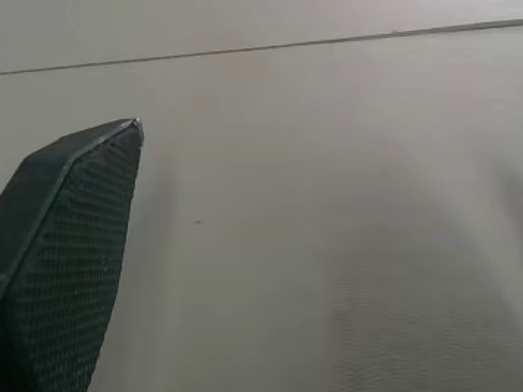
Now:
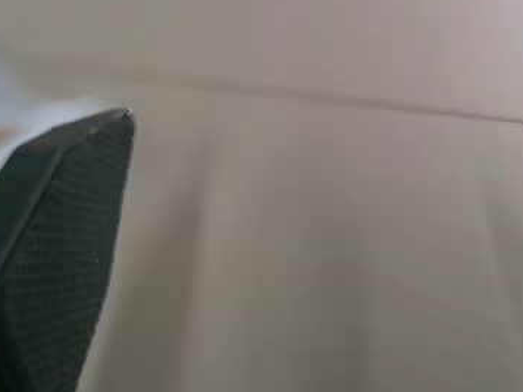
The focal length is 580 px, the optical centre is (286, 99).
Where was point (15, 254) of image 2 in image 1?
on the gripper
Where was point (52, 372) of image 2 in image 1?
on the gripper
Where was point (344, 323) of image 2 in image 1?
out of view
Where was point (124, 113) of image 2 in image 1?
on the gripper
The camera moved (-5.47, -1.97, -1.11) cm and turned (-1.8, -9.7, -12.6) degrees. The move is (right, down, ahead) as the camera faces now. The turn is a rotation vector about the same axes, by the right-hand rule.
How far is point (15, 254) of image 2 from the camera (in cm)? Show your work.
Same point in image 1: it moves with the camera, so can't triangulate
Depth by eye ≈ 6.0 cm
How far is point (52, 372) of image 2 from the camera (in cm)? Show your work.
Same point in image 1: it moves with the camera, so can't triangulate
Depth by eye ≈ 6.7 cm
